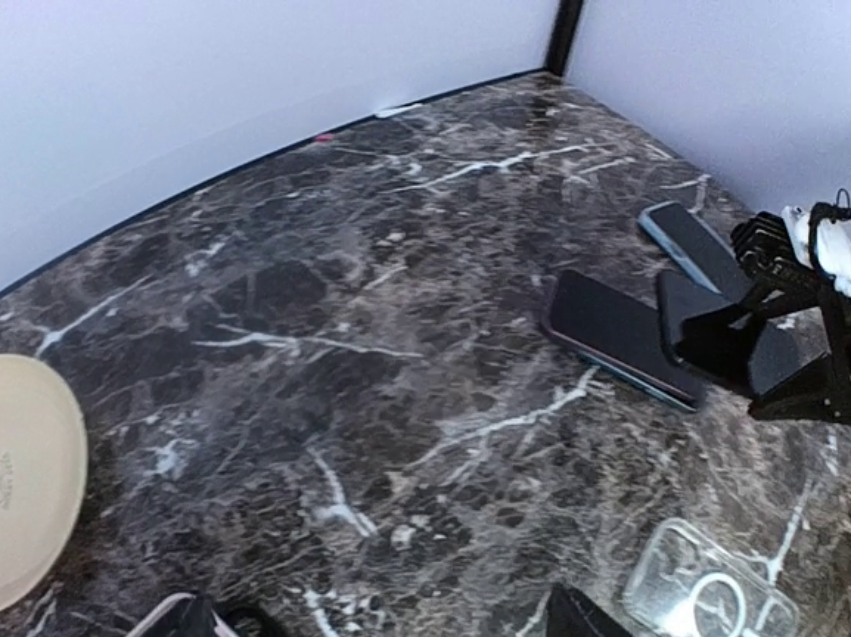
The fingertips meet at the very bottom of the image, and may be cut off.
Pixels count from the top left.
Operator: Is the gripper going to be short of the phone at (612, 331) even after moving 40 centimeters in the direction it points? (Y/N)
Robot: N
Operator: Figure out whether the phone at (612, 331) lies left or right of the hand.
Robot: Confirmed: right.
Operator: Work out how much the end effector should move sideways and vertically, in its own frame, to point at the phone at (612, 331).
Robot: The gripper should go 18.6 centimeters to the right and 4.4 centimeters down.
